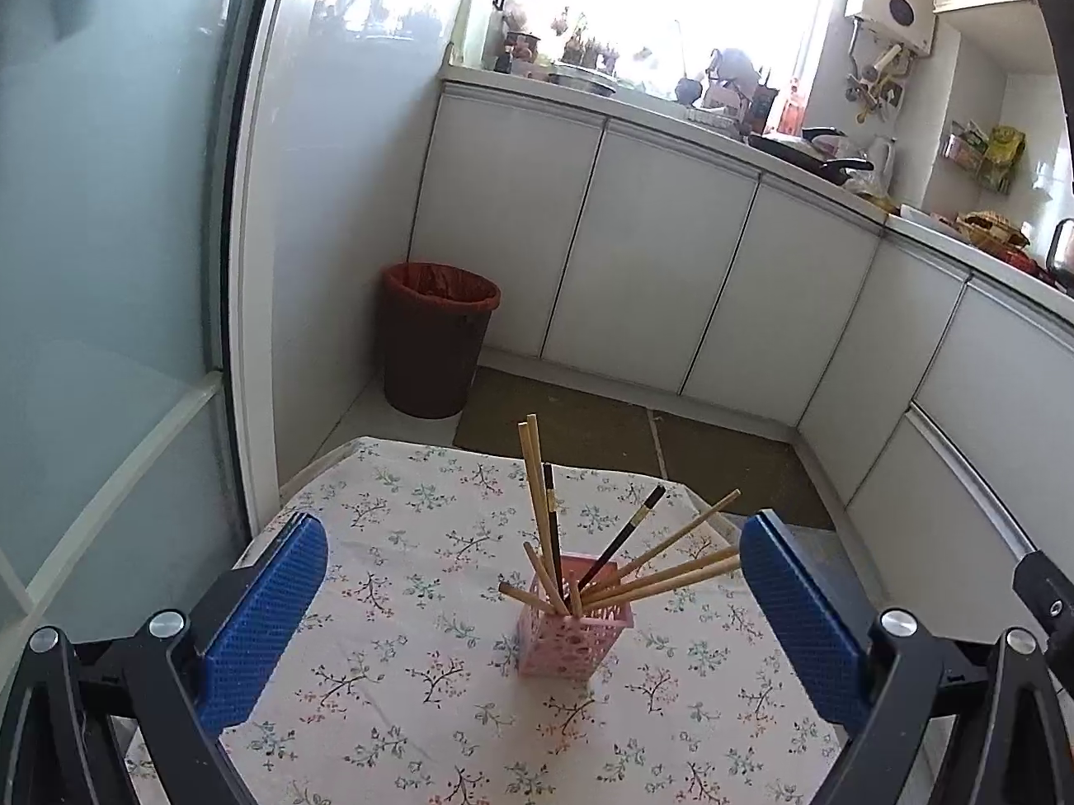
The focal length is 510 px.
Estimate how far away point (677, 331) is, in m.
1.309
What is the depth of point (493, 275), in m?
1.280
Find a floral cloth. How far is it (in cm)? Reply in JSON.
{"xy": [396, 746], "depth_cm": 31.2}
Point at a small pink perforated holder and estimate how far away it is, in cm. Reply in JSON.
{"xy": [557, 646], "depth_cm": 38.2}
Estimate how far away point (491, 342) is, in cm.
137.8
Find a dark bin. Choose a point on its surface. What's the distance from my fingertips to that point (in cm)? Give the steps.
Where the fingertips would meet: pixel (535, 509), depth: about 13.1 cm
Dark bin: pixel (437, 311), depth: about 101.8 cm
Forward = object depth - fingertip depth = 101.8 - 13.1 = 88.7 cm
Right of the fingertips: about -20.1 cm
Down from the fingertips: about -16.8 cm
Straight-line distance = sqrt(forward^2 + right^2 + down^2) = sqrt(88.7^2 + (-20.1)^2 + (-16.8)^2) = 92.5 cm
